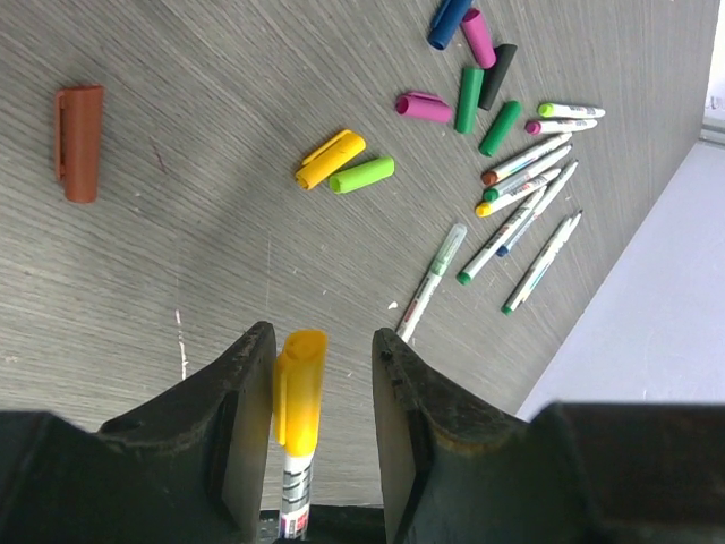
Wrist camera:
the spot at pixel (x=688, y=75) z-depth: 63.7 cm.
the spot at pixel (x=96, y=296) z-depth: 20.4 cm.
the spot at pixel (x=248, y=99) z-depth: 21.5 cm.
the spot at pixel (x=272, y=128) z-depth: 23.1 cm.
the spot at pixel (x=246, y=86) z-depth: 21.1 cm.
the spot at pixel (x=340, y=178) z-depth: 26.7 cm.
